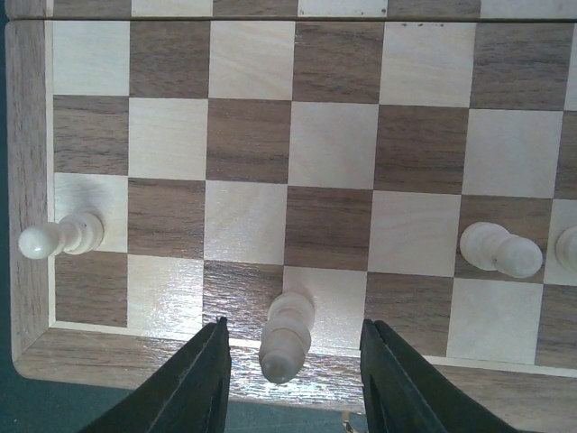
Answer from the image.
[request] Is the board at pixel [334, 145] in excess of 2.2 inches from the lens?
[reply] yes
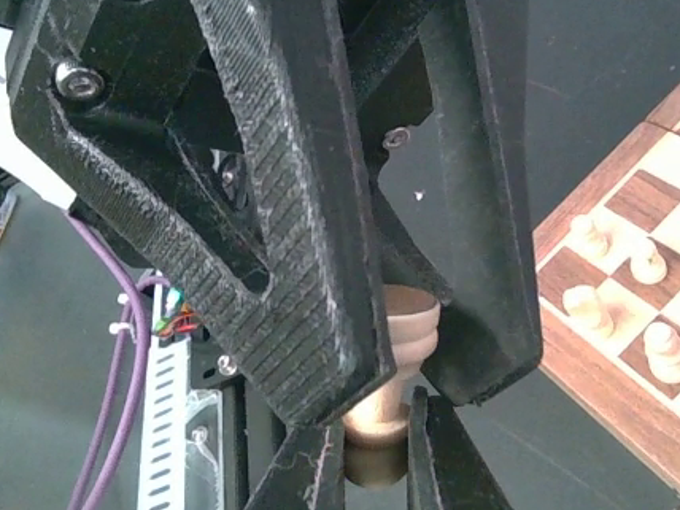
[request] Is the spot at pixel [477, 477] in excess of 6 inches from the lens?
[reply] no
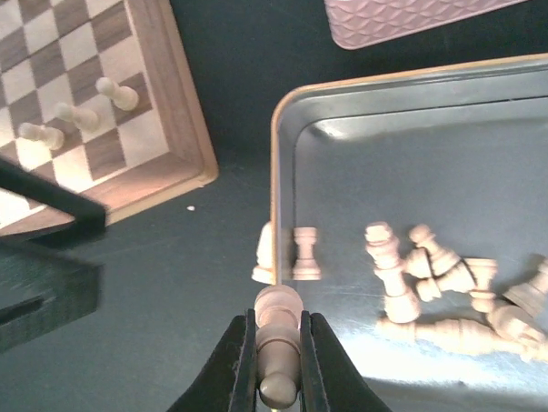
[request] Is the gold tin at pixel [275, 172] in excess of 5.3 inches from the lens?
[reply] yes
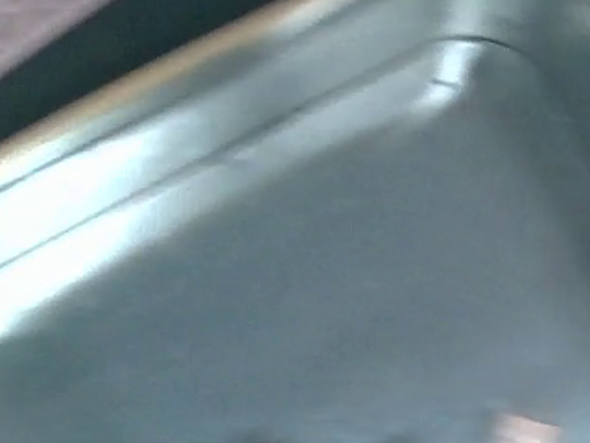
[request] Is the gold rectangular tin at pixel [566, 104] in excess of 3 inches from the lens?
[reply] yes
